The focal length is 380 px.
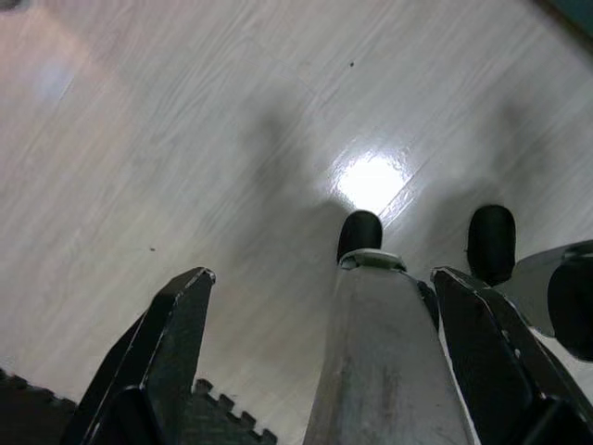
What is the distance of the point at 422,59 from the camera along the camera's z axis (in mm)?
596

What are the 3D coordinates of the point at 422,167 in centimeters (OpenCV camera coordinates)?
(19.9, -8.8, 62.3)

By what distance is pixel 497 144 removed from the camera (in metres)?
0.606

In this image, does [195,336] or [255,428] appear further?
[255,428]

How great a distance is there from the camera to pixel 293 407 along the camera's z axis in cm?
70.4

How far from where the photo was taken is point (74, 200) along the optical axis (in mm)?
678

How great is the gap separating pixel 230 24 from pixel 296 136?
210mm

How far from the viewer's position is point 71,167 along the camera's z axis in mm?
670

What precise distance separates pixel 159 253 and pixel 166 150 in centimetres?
18.3

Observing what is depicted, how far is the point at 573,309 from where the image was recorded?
1.096ft

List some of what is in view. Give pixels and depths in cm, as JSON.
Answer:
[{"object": "floor", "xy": [186, 139], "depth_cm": 64.1}]

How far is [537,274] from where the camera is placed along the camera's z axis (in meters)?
0.396

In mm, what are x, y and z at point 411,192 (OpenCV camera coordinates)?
(184, -47, 630)

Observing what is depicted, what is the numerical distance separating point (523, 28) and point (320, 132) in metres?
0.347

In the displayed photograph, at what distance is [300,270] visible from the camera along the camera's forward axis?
662 mm

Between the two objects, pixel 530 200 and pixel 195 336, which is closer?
pixel 195 336

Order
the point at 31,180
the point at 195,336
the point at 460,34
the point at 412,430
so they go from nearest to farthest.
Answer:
1. the point at 195,336
2. the point at 412,430
3. the point at 460,34
4. the point at 31,180

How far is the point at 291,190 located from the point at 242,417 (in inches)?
17.49
